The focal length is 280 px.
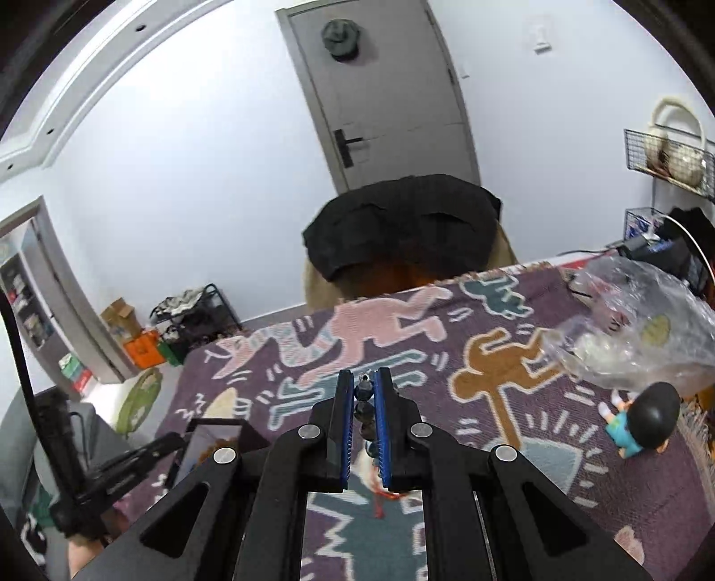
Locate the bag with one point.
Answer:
(644, 331)

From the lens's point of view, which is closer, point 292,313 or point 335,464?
point 335,464

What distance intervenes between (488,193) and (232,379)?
0.716 m

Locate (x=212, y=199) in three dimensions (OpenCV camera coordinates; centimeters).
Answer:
(-94.3, -67.7, 145.4)

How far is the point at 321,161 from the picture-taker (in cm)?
140.5

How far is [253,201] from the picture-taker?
1.497 meters

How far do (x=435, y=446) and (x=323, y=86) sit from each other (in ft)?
5.481

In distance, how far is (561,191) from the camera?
0.775m

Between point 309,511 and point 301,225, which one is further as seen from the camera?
point 301,225

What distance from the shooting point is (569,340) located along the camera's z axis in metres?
0.273

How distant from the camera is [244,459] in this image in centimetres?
6.9

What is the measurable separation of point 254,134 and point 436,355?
157.1 centimetres

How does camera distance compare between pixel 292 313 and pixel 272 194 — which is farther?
pixel 292 313

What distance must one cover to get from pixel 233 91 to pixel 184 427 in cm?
168.2

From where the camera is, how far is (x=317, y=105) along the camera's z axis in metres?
1.209

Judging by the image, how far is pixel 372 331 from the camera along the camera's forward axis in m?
0.448

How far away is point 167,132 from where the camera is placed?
1.141 m

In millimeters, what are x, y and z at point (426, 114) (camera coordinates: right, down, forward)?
(367, -1108, 1264)
